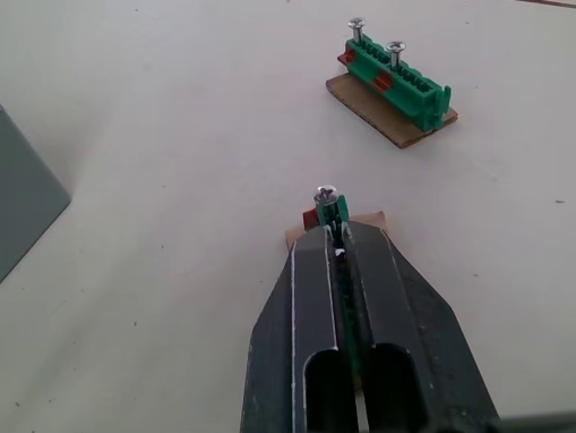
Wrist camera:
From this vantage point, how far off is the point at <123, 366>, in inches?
4.4 in
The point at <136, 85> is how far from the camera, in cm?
17.3 cm
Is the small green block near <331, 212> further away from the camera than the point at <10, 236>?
No
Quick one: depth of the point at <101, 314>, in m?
0.120 m
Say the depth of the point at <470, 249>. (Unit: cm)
12.0 cm
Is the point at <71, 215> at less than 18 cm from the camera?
Yes
